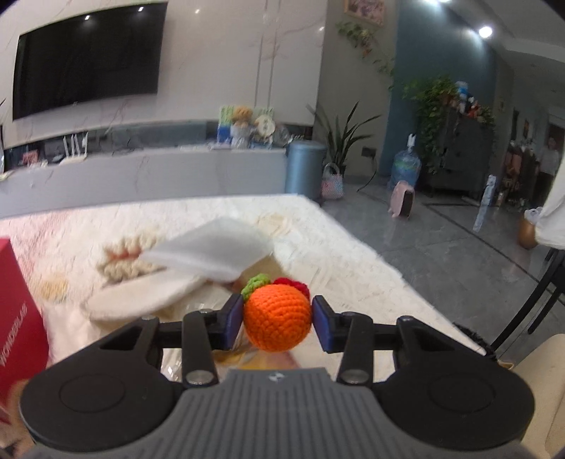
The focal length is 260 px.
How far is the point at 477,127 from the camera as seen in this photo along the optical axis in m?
2.079

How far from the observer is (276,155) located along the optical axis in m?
1.656

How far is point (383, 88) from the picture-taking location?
1901 mm

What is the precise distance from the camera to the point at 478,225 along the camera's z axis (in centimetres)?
178.7

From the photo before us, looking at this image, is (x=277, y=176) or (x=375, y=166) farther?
(x=375, y=166)

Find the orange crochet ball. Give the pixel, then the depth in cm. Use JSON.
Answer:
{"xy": [278, 320], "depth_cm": 10.3}

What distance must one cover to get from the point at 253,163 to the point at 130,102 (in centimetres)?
95.4

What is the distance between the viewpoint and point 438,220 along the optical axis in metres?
1.730

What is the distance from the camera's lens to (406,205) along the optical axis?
1.560 m

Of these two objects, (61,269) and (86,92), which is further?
(86,92)

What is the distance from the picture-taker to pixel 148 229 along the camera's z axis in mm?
404

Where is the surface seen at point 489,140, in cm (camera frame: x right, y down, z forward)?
(248.6, -113.9, 223.3)

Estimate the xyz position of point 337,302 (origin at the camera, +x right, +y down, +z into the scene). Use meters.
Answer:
(0.067, 0.077, 0.300)

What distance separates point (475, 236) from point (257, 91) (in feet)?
6.274

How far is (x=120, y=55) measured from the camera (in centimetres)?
110.0

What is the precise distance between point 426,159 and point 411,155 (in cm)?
26.3

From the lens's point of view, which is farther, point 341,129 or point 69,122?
point 341,129

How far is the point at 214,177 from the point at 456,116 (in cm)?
226.3

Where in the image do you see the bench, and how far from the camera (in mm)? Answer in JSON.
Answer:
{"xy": [335, 247], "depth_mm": 413}
